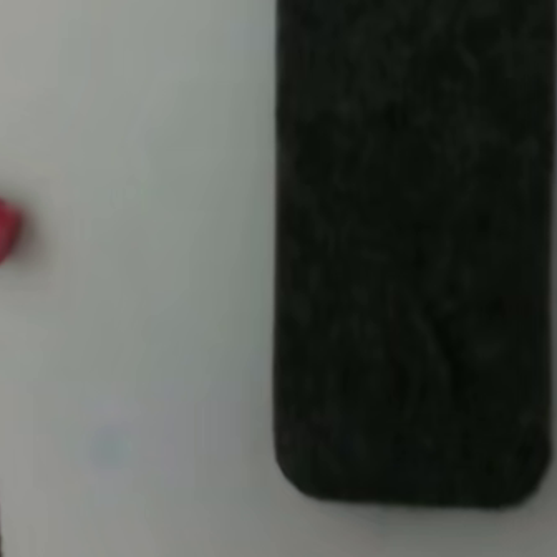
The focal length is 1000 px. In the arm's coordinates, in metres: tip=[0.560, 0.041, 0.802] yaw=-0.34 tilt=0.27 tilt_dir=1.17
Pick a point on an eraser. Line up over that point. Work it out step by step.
Eraser: pixel (416, 189)
Going straight down, the gripper lands at: (284, 374)
Error right in the image ≈ 0.024 m
Error up in the image ≈ 0.034 m
Image right, in the arm's axes = (cos(yaw), sin(yaw)) = (cos(-0.34), sin(-0.34)) = (0.943, -0.333)
Image up, in the arm's axes = (-sin(yaw), cos(yaw)) = (0.333, 0.943)
Move = error right · image right + error up · image up = 0.024 · (0.943, -0.333) + 0.034 · (0.333, 0.943) = (0.034, 0.024) m
Goal = tip + move = (0.560, 0.041) + (0.034, 0.024) = (0.594, 0.065) m
Distance to move = √(0.034² + 0.024²) = 0.042 m
Lined up before moving (within 0.02 m)? 0.042 ≥ 0.02, so no
